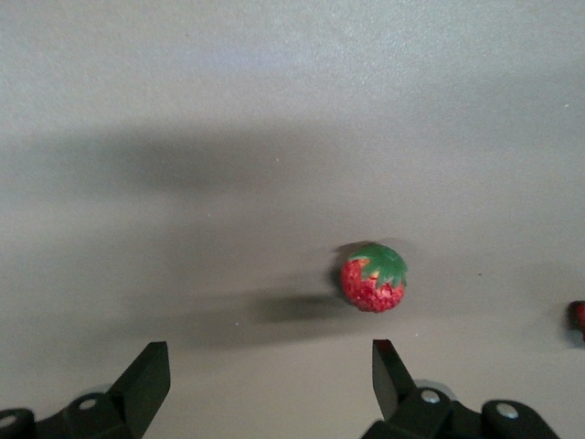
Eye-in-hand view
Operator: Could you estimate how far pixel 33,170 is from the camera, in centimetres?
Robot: 16.4
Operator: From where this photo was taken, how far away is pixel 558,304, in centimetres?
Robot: 19.6
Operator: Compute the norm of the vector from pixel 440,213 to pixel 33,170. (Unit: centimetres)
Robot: 19.7
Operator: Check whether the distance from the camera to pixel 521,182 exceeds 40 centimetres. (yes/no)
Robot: no
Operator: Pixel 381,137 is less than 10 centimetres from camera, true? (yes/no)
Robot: no
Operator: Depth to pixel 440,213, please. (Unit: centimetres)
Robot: 17.7
